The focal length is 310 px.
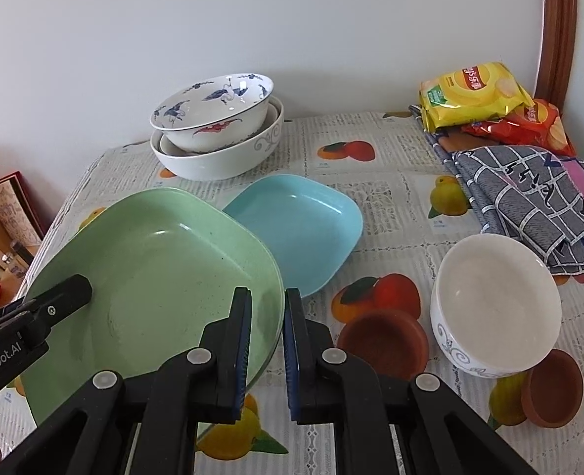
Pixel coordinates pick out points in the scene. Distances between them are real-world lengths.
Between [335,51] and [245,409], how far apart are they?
0.510m

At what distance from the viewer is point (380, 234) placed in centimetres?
32.0

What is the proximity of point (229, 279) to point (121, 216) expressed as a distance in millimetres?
85

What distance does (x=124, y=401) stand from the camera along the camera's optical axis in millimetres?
60

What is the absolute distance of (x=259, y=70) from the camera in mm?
456

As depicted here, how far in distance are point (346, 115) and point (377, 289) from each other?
1.129 ft

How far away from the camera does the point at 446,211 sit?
0.332 m

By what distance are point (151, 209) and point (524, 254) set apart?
0.300 m

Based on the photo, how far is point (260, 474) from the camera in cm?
18.0

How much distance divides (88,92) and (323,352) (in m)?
0.624

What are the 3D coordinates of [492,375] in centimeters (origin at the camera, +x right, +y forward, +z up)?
(14.5, 16.7, -10.0)

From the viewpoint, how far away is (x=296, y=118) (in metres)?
0.516

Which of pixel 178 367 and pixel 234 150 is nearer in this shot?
pixel 178 367

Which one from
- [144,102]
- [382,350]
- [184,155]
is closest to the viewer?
[382,350]

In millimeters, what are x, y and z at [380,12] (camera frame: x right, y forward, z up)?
(154, 386, 363)

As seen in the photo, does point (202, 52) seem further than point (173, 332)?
Yes

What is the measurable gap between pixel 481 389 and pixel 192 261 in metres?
0.250

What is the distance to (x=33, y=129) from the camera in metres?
0.475

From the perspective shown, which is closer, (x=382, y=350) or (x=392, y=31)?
(x=382, y=350)

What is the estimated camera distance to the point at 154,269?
0.162 metres

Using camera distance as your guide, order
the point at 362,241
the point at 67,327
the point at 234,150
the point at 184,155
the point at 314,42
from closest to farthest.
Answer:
1. the point at 67,327
2. the point at 362,241
3. the point at 234,150
4. the point at 184,155
5. the point at 314,42

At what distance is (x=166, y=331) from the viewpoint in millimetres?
141

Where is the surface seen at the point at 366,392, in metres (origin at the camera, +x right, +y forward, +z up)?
(0.019, 0.066, -0.037)
